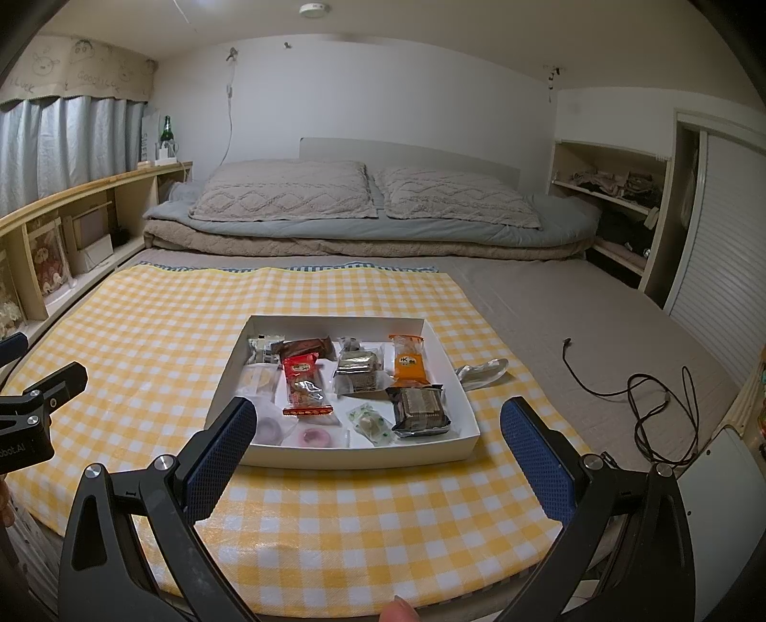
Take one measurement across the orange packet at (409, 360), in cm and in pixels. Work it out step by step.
Real span ≈ 4.5 cm
Endpoints: (394, 362), (423, 359)
Span in the image = √((423 - 394)² + (362 - 359)²) = 29 px
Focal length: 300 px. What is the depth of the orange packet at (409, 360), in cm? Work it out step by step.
Depth = focal length × real span / span in the image = 300 × 4.5 / 29 = 46.6 cm
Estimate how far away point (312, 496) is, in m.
0.25
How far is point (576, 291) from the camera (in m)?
0.83
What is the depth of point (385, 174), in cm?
114.9
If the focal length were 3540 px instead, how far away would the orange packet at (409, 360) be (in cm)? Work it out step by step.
Depth = focal length × real span / span in the image = 3540 × 4.5 / 29 = 549.3 cm
